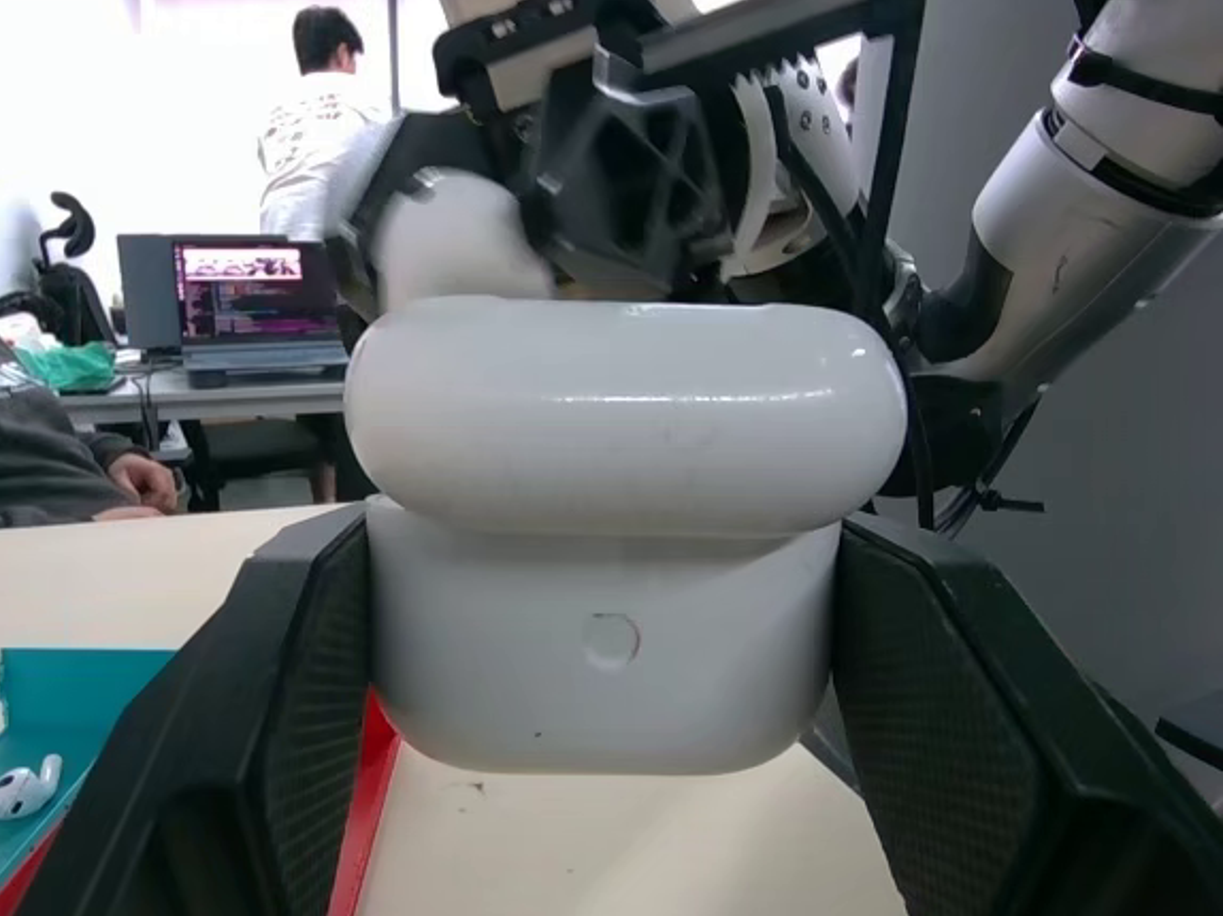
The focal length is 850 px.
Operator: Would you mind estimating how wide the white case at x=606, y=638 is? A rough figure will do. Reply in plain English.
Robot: In reality, the white case at x=606, y=638 is 0.05 m wide.
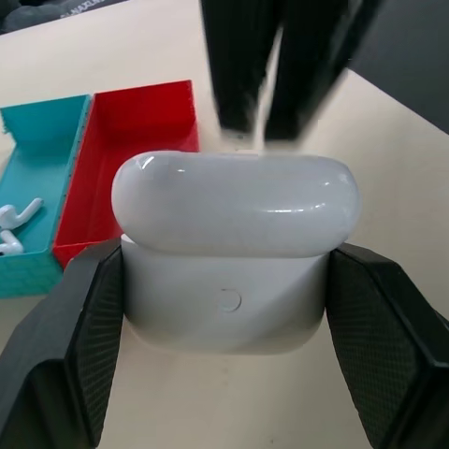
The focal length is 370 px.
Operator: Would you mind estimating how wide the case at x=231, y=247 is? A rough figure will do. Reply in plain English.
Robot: In reality, the case at x=231, y=247 is 0.05 m wide.
